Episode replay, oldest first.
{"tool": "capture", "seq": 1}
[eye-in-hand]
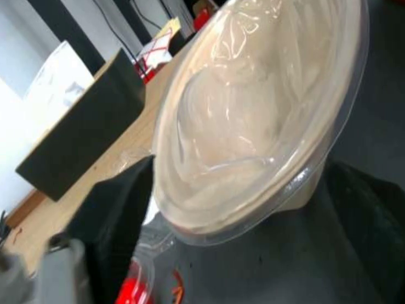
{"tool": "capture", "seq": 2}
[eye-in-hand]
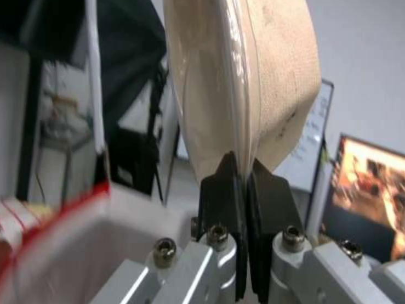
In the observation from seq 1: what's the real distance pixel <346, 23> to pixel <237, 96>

3.8 in

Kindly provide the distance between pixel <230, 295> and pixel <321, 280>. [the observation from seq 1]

2.3 in

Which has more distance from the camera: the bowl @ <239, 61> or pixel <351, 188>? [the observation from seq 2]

pixel <351, 188>

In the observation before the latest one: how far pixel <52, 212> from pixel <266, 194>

19.5 in

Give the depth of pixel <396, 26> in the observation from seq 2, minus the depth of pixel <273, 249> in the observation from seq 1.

96.9 in

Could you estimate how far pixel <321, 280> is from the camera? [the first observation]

5.5 in

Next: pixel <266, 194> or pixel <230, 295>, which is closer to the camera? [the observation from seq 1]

pixel <266, 194>

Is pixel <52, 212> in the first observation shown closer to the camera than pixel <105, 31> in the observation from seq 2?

yes

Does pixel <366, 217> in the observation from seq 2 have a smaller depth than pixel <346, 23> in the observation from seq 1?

no

